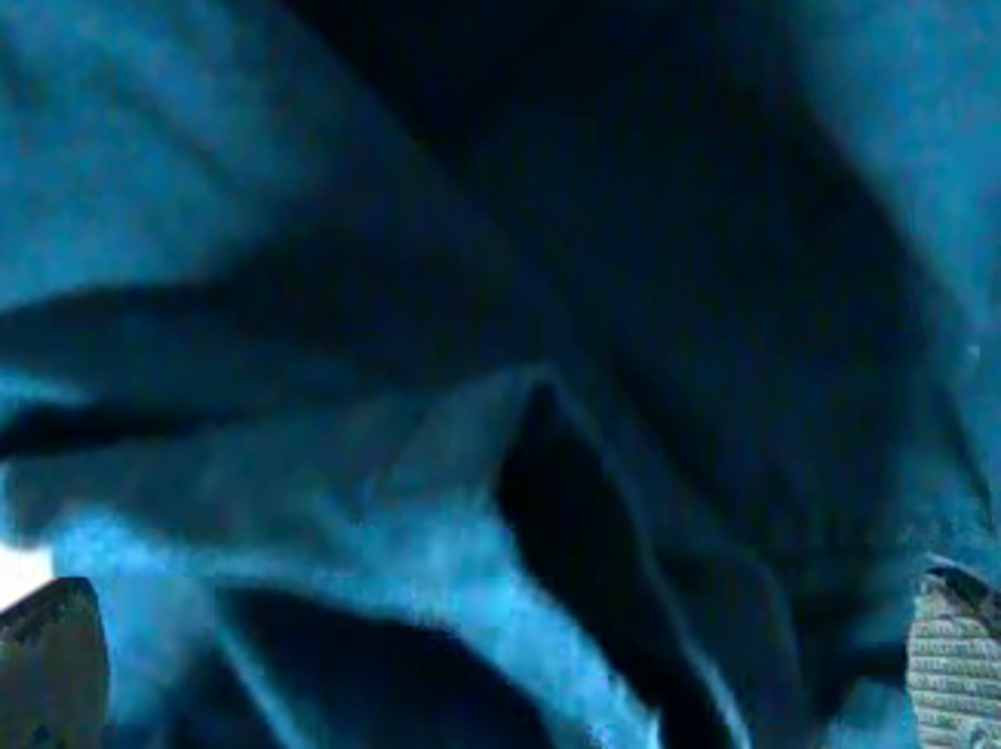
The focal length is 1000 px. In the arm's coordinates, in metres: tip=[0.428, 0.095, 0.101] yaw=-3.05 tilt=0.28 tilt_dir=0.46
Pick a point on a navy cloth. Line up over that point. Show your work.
Navy cloth: pixel (609, 191)
Spot straight below the gripper: (645, 229)
Gap right in the picture ≈ -0.008 m
Gap up in the picture ≈ 0.006 m
Picture right, in the arm's axes = (cos(yaw), sin(yaw)) = (cos(-3.05), sin(-3.05)) = (-0.996, -0.091)
Picture up, in the arm's axes = (-sin(yaw), cos(yaw)) = (0.091, -0.996)
Move = gap right × picture right + gap up × picture up = -0.008 × (-0.996, -0.091) + 0.006 × (0.091, -0.996) = (0.009, -0.005) m
New position = tip + move = (0.428, 0.095) + (0.009, -0.005) = (0.437, 0.090) m
Distance to move = √(0.009² + (-0.005)²) = 0.010 m
Lined up already (within 0.02 m)? 0.010 < 0.02, so yes
